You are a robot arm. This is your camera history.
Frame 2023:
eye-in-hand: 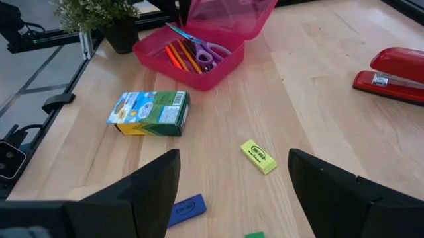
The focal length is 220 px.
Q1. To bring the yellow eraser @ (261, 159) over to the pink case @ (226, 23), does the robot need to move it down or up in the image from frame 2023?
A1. up

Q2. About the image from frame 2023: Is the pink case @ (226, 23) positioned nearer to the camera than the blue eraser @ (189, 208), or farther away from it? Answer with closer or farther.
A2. farther

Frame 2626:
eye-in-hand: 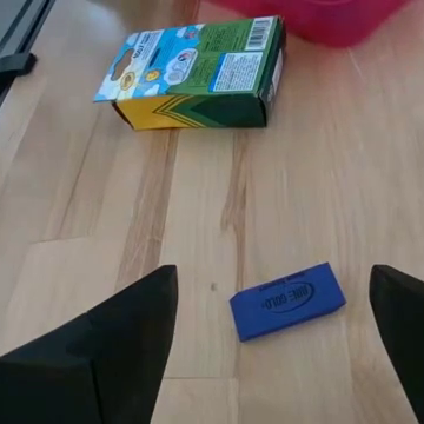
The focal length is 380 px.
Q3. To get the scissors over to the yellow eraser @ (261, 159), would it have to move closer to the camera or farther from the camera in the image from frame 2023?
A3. closer

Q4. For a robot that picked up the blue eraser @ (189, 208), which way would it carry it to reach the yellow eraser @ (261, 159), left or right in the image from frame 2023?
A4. right

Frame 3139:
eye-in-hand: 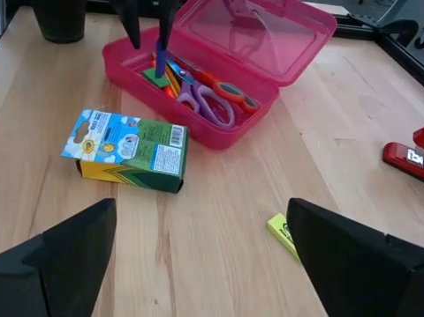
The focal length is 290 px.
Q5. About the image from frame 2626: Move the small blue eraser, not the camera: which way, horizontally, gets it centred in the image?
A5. left

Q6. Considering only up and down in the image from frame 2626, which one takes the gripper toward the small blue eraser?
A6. down

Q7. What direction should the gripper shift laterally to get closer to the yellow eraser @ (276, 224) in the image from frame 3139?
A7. right

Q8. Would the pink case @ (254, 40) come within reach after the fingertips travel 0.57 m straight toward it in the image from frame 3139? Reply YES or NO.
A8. YES

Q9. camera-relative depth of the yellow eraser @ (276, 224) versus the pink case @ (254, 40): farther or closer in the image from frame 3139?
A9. closer

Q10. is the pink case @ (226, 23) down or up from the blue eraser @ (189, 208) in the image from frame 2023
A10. up

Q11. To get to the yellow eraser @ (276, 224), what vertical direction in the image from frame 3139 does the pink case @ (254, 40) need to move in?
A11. down

